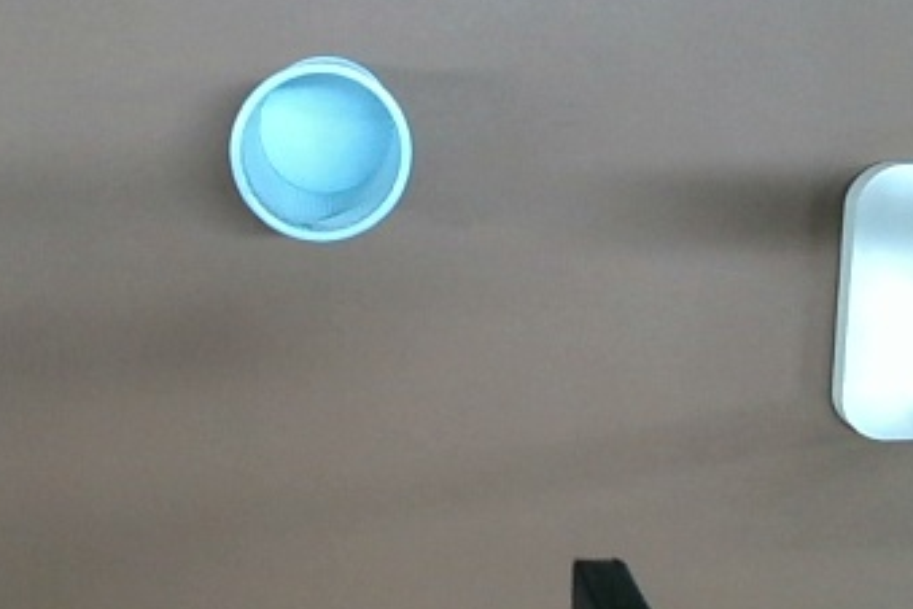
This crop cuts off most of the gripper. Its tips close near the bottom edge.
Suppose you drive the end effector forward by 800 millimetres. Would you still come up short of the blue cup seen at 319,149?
no
